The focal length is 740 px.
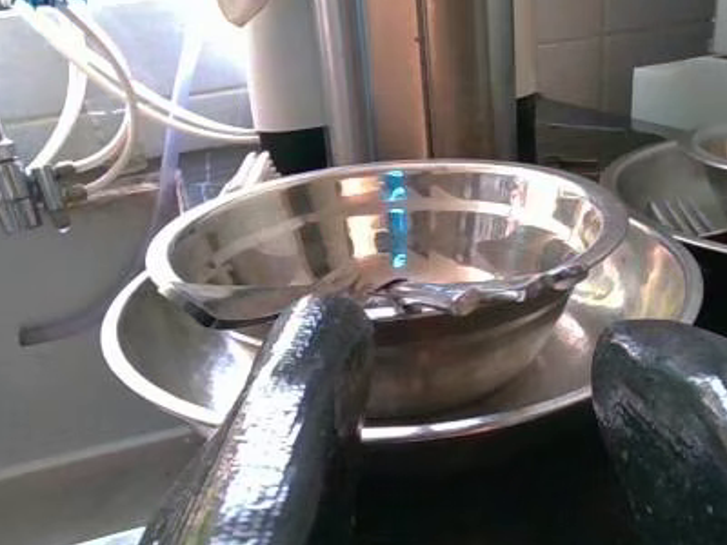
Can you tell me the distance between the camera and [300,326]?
0.282ft

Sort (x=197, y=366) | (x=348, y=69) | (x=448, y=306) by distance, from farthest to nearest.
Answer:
(x=348, y=69) > (x=197, y=366) > (x=448, y=306)

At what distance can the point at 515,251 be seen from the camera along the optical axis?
0.846ft

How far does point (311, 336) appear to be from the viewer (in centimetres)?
8.3

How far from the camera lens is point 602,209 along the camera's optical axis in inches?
9.24

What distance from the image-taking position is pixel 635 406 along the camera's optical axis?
82 millimetres

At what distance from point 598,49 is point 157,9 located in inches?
16.09

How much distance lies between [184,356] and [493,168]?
132mm

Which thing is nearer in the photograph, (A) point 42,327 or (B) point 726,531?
(B) point 726,531

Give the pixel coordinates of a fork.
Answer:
(689,218)

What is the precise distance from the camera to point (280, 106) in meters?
0.51

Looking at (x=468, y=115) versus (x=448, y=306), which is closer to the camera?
(x=448, y=306)

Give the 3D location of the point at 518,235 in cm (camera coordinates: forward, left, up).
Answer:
(25.9, -5.5, 1.3)

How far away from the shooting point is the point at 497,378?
208 millimetres

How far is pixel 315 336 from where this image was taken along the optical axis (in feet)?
0.27

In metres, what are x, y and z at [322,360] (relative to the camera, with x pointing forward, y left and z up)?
(0.079, 0.004, -0.009)

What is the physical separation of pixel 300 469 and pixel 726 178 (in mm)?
264

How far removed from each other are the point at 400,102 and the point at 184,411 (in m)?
0.27
